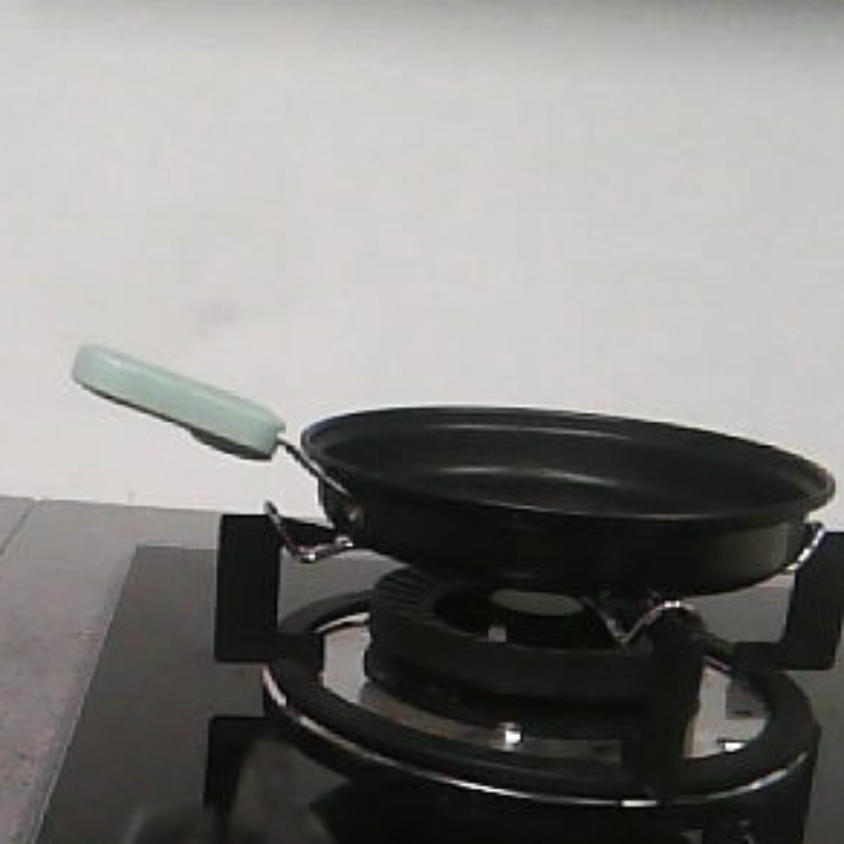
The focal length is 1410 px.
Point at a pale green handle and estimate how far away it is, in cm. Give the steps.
Location: (229, 423)
Edges: (73, 363), (275, 441)
Size in the image = √((275 - 73)² + (441 - 363)²) = 217 px
Physical size ≈ 6.4 cm
Distance = focal length × physical size / size in the image = 1410 × 6.4 / 217 = 41.6 cm
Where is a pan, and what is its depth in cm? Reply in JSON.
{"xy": [539, 466], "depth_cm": 52.3}
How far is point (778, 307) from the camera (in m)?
0.71
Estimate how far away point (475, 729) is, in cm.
42.3
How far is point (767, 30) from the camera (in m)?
0.67
